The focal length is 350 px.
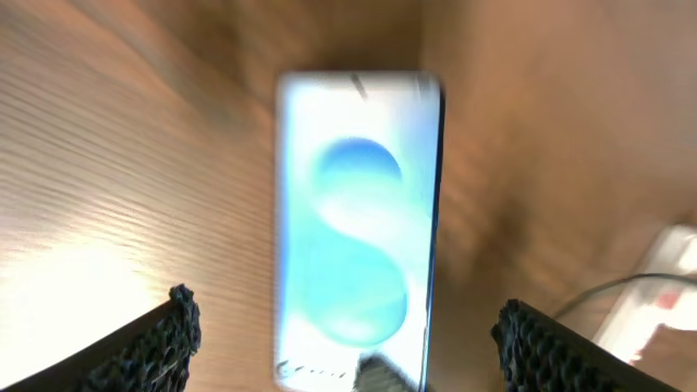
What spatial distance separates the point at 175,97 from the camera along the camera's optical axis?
0.154 metres

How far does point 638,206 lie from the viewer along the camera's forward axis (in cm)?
37.2

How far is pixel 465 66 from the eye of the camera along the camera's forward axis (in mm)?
215

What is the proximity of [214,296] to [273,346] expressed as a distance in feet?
0.185

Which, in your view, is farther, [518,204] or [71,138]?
[518,204]

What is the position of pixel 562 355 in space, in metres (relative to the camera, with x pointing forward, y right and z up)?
(0.068, 0.041, -0.031)

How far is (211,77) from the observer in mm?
157

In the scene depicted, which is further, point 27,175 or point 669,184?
point 669,184

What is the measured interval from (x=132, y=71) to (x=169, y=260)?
0.296 ft

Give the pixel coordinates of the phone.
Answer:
(354, 218)

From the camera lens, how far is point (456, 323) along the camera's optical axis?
0.298m

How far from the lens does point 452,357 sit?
12.30 inches

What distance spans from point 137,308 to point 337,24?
0.174m

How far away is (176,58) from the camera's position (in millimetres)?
149

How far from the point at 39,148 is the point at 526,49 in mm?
268

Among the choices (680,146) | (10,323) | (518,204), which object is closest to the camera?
(10,323)

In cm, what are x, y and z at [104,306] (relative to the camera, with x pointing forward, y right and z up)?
(17.0, -12.1, -5.4)

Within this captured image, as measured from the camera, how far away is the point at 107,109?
14.5 centimetres
